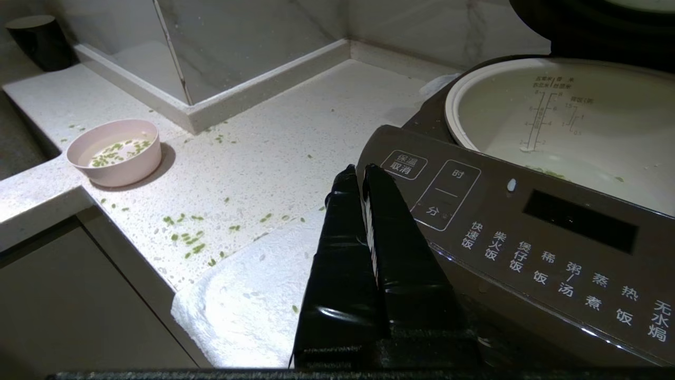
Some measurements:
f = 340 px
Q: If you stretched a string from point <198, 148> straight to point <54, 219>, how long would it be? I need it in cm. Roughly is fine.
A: roughly 22 cm
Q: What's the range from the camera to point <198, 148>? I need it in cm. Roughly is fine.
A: The depth is 55 cm.
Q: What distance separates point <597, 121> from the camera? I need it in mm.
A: Approximately 362 mm.
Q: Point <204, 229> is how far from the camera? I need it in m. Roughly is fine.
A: I'd estimate 0.42 m.
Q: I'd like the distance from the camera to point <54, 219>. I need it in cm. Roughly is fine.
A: Roughly 48 cm.
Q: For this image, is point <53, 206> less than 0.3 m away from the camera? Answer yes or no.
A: No
